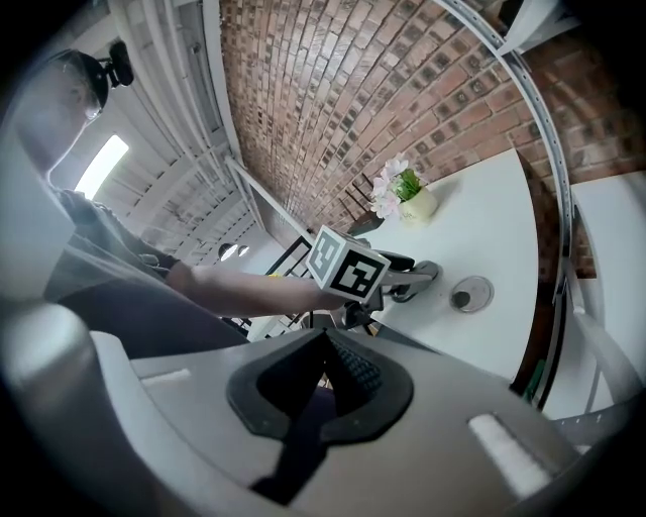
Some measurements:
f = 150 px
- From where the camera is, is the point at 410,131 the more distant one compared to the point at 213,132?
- No
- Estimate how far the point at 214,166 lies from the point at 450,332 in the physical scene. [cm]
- The vector from the point at 450,332 to the point at 214,166 has a length of 276.4 cm.
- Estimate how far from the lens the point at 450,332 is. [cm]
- The range from the camera to the point at 450,332 is 15.3 cm.
